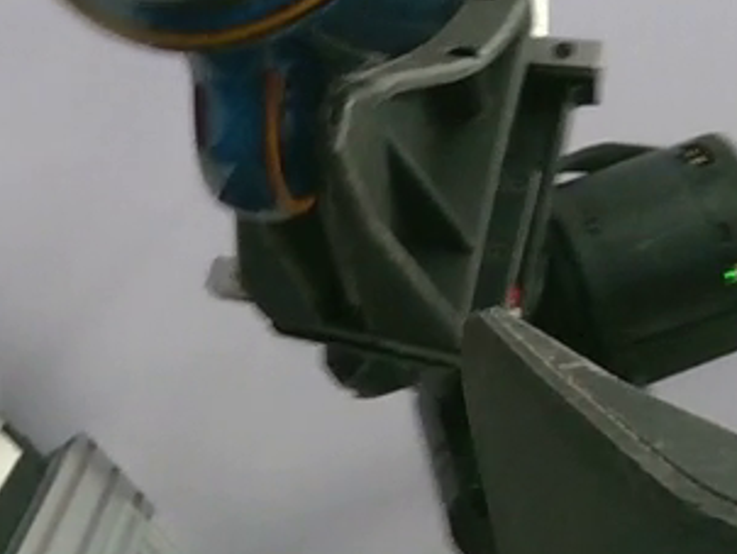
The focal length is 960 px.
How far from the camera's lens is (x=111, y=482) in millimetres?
752

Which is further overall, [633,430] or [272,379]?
[272,379]

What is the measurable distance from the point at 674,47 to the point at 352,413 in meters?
0.342

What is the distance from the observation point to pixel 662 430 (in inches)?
3.95

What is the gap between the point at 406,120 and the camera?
0.686 ft

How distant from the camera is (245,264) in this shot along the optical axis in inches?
8.07

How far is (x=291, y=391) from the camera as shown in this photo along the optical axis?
733mm

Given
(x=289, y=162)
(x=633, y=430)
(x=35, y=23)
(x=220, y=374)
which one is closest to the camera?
(x=633, y=430)

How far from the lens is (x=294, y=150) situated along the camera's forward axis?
0.159m

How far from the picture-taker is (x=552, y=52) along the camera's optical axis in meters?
0.258

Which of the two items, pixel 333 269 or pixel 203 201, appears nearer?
pixel 333 269

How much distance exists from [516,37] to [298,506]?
0.591 m

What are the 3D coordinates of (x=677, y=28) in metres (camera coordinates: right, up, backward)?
(0.190, 0.156, -0.616)

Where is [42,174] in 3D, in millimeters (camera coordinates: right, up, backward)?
(-234, 73, -661)

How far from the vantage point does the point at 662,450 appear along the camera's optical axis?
0.095 m

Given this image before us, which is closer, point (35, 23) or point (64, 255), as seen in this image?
point (35, 23)

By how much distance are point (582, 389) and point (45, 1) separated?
589 mm

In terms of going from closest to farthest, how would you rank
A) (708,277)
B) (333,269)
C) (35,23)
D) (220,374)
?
(333,269)
(708,277)
(35,23)
(220,374)

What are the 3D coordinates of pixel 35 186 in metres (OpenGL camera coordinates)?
(-0.241, 0.065, -0.665)

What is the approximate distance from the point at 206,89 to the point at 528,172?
0.118 m

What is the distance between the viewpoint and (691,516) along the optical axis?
82mm

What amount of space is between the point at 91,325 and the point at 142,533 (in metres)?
0.176

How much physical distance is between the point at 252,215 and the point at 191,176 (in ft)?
1.671
